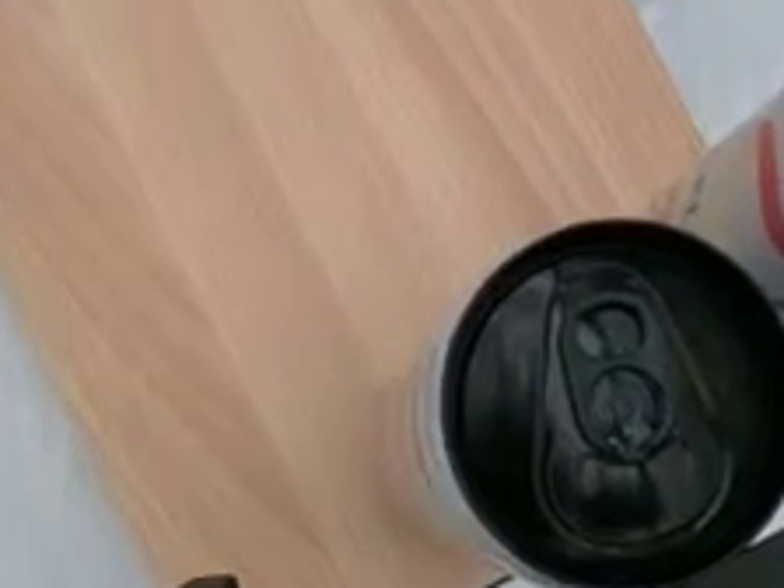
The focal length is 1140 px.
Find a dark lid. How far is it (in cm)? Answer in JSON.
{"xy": [621, 400], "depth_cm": 16.4}
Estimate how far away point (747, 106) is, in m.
0.378
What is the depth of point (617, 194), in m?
0.326
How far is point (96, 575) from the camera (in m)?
0.346
